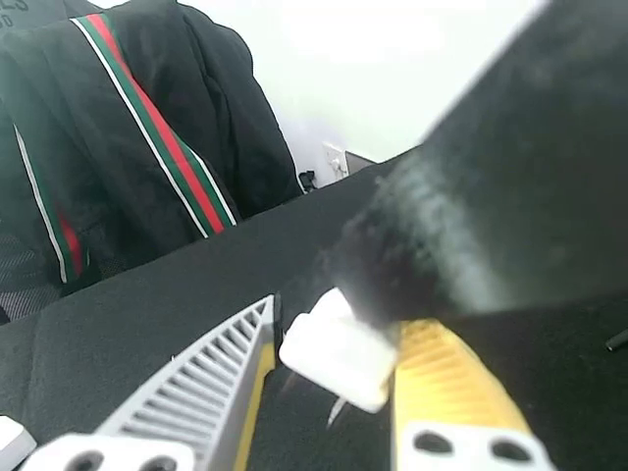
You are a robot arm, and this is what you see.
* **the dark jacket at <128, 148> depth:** 52.0 centimetres.
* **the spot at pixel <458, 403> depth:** 8.6 centimetres.
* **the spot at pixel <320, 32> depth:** 89.2 centimetres.
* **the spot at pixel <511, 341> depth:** 27.9 centimetres.
